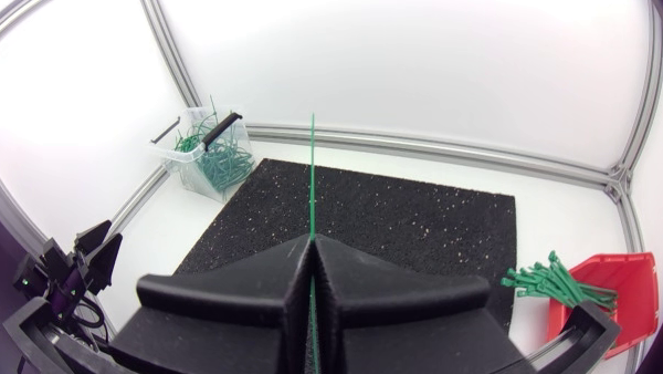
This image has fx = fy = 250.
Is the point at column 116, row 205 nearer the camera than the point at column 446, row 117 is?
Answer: no
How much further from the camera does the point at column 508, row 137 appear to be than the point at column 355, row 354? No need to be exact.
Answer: 418 mm
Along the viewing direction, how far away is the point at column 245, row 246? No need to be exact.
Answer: 454 mm
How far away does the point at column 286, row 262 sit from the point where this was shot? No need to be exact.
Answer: 65 mm
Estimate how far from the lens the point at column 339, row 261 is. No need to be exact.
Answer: 66 mm
